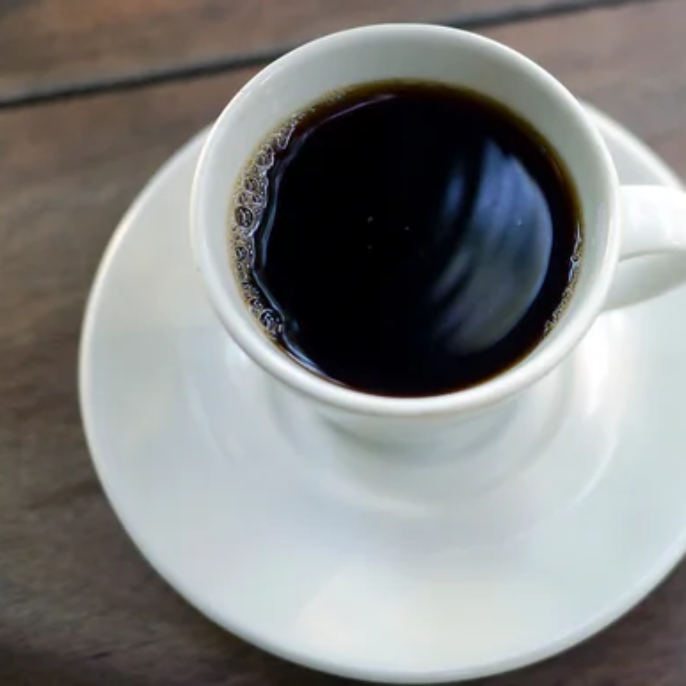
**Is the breadth of the cup rim near (368, 400) smaller than 50 millimeters? Answer yes or no.**
no

**What's the depth of the coffee cup handle in this frame?**
about 332 millimeters

**What distance is there between the cup rim near (368, 400) and the white coffee cup near (489, 68)?**
about 79 millimeters

